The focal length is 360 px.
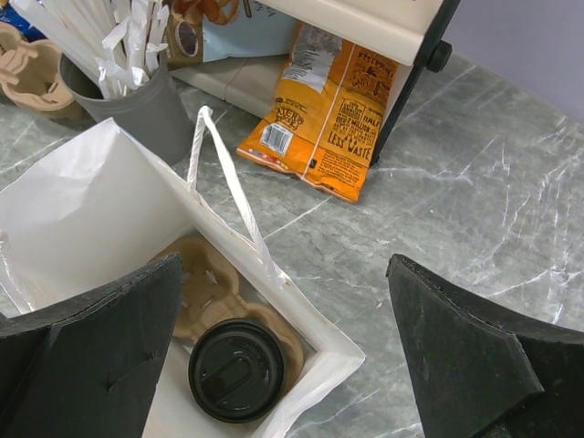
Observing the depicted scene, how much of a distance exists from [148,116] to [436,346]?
40.0 centimetres

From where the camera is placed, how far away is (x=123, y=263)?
34.8 cm

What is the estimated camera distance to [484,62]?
58.5 cm

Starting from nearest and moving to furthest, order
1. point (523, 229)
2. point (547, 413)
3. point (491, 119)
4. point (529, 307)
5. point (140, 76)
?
point (547, 413) < point (140, 76) < point (529, 307) < point (523, 229) < point (491, 119)

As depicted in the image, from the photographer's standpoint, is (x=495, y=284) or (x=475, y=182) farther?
(x=475, y=182)

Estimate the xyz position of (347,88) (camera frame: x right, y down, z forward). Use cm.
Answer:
(6.7, -17.6, 49.4)

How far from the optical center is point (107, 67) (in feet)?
1.085

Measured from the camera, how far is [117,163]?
9.87 inches

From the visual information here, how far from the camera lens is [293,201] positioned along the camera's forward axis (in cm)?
50.2

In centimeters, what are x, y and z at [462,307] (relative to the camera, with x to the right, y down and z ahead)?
(4.1, 2.3, 8.9)

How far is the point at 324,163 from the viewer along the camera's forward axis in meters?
0.461

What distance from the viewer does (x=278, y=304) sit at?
1.223ft

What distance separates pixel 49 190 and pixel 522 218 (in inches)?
21.87

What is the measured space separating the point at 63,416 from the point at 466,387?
3.48 inches

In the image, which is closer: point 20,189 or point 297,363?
point 20,189

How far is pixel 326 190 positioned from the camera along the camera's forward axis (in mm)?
479

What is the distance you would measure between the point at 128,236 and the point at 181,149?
0.688 ft
